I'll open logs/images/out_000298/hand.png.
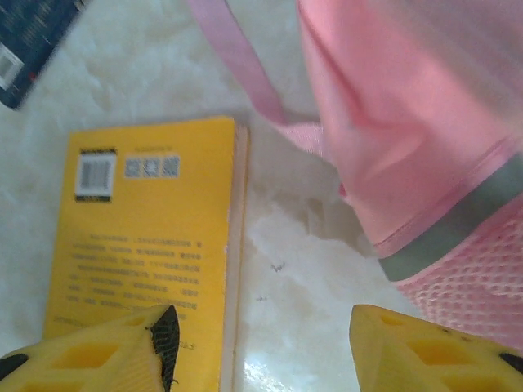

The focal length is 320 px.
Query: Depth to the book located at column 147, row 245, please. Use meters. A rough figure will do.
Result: About 0.20 meters.
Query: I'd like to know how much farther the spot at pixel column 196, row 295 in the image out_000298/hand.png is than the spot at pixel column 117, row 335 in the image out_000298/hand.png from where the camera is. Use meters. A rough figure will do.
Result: About 0.12 meters.
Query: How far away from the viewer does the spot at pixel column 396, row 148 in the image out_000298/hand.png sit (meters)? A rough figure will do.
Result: About 0.11 meters.
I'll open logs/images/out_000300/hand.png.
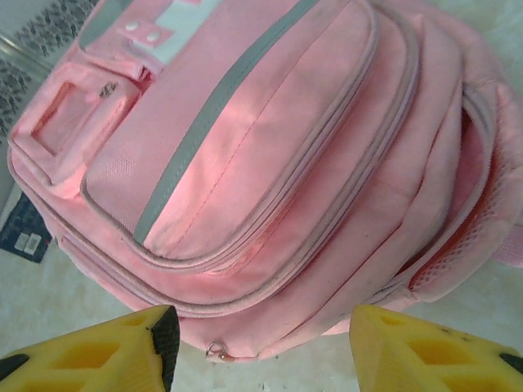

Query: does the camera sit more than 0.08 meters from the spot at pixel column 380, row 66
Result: Yes.
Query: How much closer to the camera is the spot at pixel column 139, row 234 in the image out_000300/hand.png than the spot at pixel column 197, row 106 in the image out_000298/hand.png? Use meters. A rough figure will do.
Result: 0.04 meters.
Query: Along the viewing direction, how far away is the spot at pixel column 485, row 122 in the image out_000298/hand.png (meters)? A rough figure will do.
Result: About 0.09 meters.
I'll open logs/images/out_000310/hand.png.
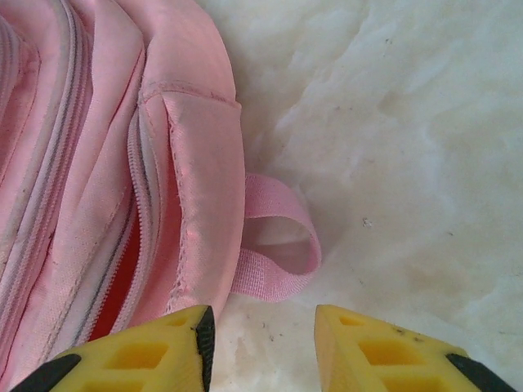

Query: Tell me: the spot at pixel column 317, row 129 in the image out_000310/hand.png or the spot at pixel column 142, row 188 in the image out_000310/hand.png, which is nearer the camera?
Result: The spot at pixel column 142, row 188 in the image out_000310/hand.png.
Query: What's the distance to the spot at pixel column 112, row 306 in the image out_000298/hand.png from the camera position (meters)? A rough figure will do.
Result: About 0.21 meters.
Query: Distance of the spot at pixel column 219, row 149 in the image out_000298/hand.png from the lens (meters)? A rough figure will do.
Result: About 0.20 meters.
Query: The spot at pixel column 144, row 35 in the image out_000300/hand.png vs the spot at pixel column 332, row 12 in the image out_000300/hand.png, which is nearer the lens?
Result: The spot at pixel column 332, row 12 in the image out_000300/hand.png.
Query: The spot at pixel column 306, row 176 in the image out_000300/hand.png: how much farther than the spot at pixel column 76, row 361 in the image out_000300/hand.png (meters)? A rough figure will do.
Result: About 0.11 meters.
